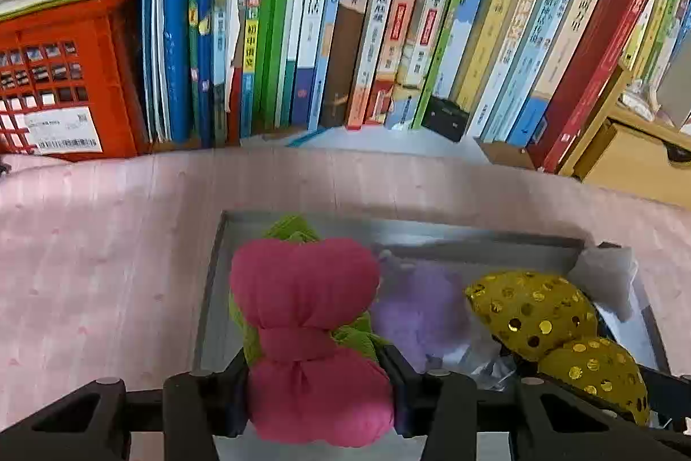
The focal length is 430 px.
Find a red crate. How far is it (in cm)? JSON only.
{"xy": [41, 81], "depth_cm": 22.6}
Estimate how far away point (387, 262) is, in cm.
23.1
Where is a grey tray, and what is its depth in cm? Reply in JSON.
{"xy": [440, 235], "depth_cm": 25.7}
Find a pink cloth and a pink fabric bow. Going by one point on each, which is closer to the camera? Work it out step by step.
Pink cloth: at (41, 263), depth ≈ 23.2 cm
Pink fabric bow: at (306, 292), depth ≈ 11.4 cm
Comparison: 11.4 < 23.2
Closer to the camera: pink fabric bow
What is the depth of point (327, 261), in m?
0.117
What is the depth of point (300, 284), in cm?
11.4
